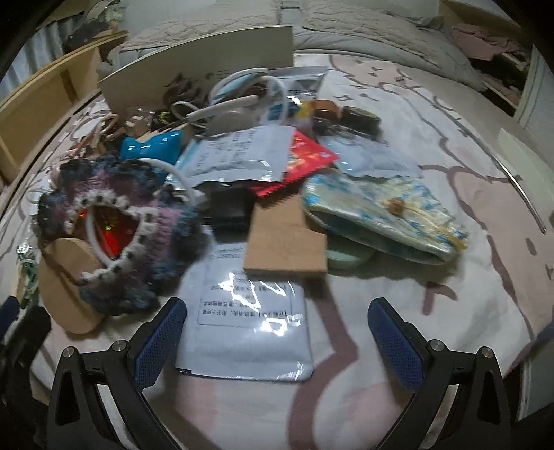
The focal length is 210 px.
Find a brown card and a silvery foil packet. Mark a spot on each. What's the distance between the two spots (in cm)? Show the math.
Brown card: pixel (287, 239), depth ≈ 11.4 cm
Silvery foil packet: pixel (249, 325), depth ≈ 9.8 cm
Offset in the image plane ≈ 4.6 cm
Depth offset = 11.4 - 9.8 = 1.6 cm
Straight-line distance = sqrt(offset in the image plane^2 + depth offset^2) = sqrt(4.6^2 + 1.6^2) = 4.9 cm
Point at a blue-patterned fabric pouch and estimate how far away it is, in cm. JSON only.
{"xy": [384, 211], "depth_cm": 11.6}
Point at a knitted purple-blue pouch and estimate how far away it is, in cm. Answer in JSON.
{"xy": [135, 222], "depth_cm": 10.9}
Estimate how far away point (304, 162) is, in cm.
13.4
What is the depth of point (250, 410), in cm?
7.6
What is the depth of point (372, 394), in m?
0.077
